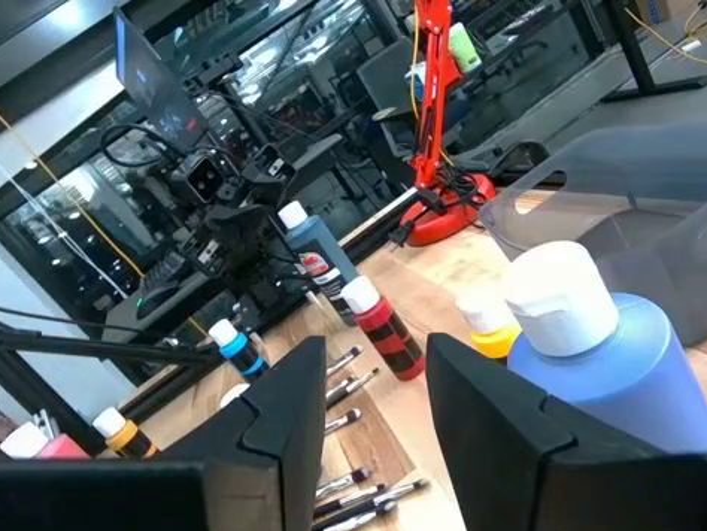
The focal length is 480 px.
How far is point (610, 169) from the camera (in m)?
0.417
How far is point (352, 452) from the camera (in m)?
0.394
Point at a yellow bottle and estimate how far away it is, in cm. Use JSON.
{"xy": [495, 328], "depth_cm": 28.2}
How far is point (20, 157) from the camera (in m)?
3.234
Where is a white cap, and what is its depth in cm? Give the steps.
Location: (561, 305)
Endpoints: (518, 320), (600, 279)
Span in the image = √((600 − 518)² + (320 − 279)²) = 92 px
Physical span ≈ 2.7 cm
Distance = focal length × physical span ÷ span in the image = 480 × 2.7 ÷ 92 = 14.1 cm
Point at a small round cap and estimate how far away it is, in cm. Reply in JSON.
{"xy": [111, 422], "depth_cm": 53.1}
